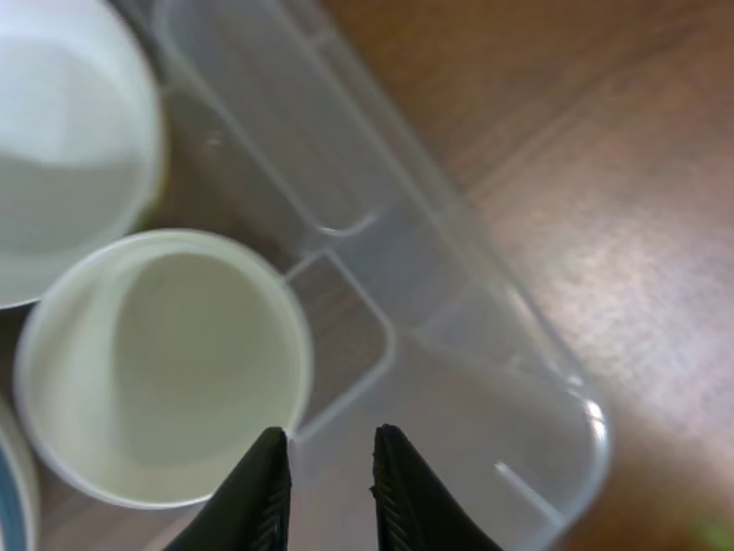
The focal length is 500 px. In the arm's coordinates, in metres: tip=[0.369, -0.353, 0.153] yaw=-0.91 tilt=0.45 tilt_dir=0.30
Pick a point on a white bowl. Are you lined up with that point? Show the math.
White bowl: pixel (6, 138)
Where the gripper would land: (281, 332)
Gap right in the image ≈ -0.114 m
Gap up in the image ≈ 0.086 m
Image right, in the arm's axes = (cos(yaw), sin(yaw)) = (cos(-0.91), sin(-0.91)) = (0.614, -0.790)
Image up, in the arm's axes = (-sin(yaw), cos(yaw)) = (0.790, 0.614)
Move = gap right * image right + gap up * image up = -0.114 * (0.614, -0.790) + 0.086 * (0.790, 0.614) = (-0.002, 0.143) m
New position = tip + move = (0.369, -0.353) + (-0.002, 0.143) = (0.367, -0.210) m
Distance to move = sqrt((-0.002)^2 + 0.143^2) = 0.143 m
Lined up (within 0.02 m)? 0.143 >= 0.02, so no
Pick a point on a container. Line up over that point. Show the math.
Container: pixel (442, 334)
Where the gripper would land: (281, 332)
Gap right in the image ≈ 0.087 m
Gap up in the image ≈ -0.003 m
Image right, in the arm's axes = (cos(yaw), sin(yaw)) = (cos(-0.91), sin(-0.91)) = (0.614, -0.790)
Image up, in the arm's axes = (-sin(yaw), cos(yaw)) = (0.790, 0.614)
Move = gap right * image right + gap up * image up = 0.087 * (0.614, -0.790) + (-0.003) * (0.790, 0.614) = (0.051, -0.071) m
New position = tip + move = (0.369, -0.353) + (0.051, -0.071) = (0.420, -0.424) m
Distance to move = sqrt(0.051^2 + (-0.071)^2) = 0.087 m
Lined up already (within 0.02 m)? 0.087 >= 0.02, so no
